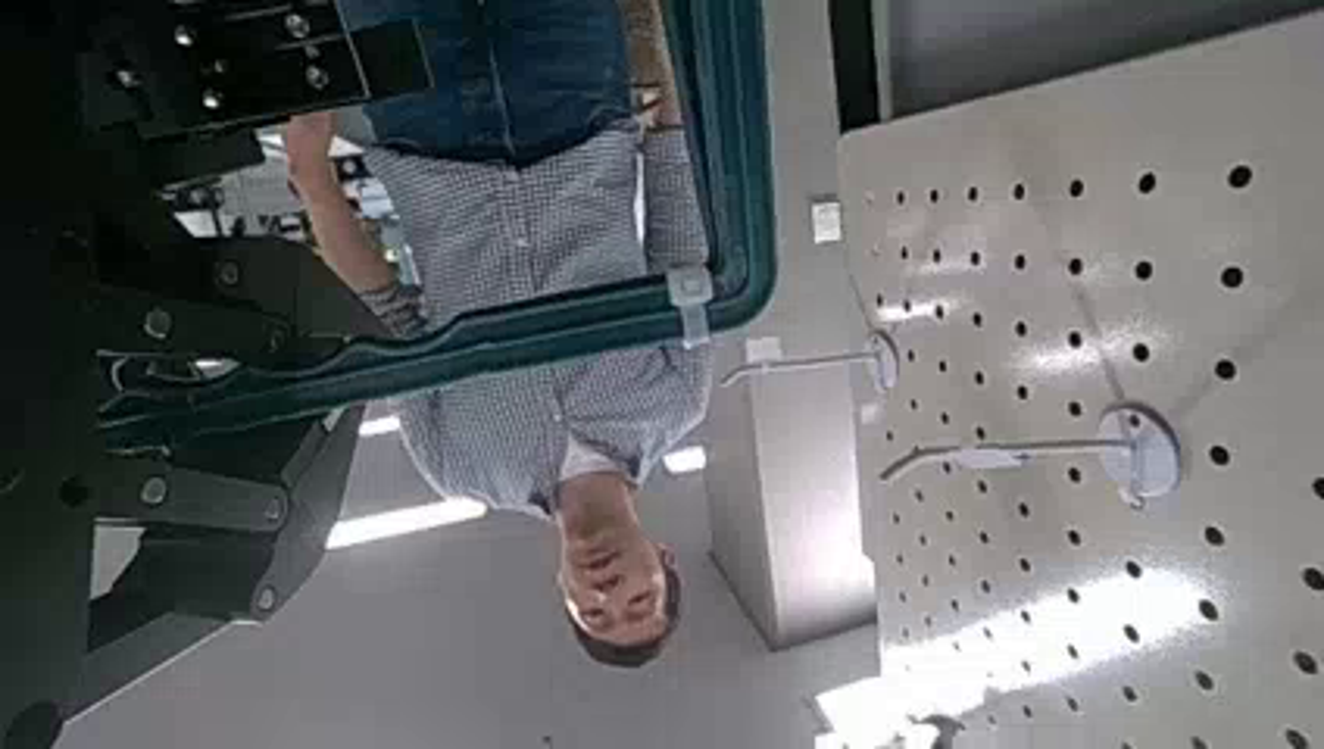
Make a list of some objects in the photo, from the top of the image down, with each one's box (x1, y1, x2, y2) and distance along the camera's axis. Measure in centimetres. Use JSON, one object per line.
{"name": "white pegboard", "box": [840, 16, 1324, 749], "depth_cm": 27.4}
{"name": "white pegboard hook", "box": [881, 406, 1180, 509], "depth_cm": 24.1}

